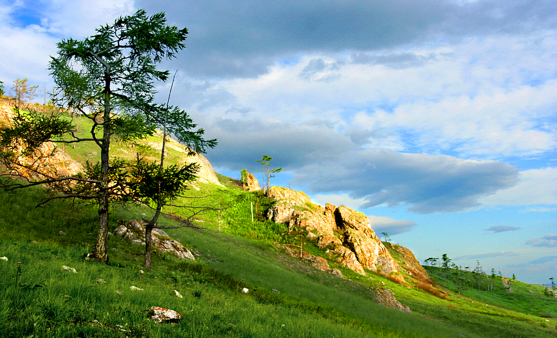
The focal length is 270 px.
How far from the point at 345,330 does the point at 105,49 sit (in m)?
19.4

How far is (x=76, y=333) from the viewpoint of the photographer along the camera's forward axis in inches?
220

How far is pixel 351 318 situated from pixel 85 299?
17.0 m

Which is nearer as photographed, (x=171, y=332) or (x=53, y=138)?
(x=171, y=332)

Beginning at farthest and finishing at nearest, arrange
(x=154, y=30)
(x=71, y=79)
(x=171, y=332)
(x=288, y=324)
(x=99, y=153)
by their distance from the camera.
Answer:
1. (x=99, y=153)
2. (x=154, y=30)
3. (x=71, y=79)
4. (x=288, y=324)
5. (x=171, y=332)

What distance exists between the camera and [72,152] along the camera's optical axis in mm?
67062

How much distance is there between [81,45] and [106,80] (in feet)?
7.21

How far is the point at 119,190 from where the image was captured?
14875mm

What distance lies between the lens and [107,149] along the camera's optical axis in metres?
14.9

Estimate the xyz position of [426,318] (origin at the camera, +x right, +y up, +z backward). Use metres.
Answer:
(18.11, -18.34, -33.50)

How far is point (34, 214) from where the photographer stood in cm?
1853

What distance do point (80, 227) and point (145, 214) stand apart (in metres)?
16.7

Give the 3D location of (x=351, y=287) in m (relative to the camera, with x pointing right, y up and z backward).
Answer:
(10.59, -17.17, -39.59)

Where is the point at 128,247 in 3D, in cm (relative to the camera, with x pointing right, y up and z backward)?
(-1031, -537, -1878)

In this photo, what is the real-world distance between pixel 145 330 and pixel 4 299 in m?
3.19

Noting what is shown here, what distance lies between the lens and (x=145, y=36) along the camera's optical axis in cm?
1611

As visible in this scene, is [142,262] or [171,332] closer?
[171,332]

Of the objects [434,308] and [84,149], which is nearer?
[434,308]

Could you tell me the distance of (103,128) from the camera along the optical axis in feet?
50.1

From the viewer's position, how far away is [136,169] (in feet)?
50.8

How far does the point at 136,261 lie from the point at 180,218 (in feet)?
112

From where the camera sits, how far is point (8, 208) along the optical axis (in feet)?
59.4

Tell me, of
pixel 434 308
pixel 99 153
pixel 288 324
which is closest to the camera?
pixel 288 324
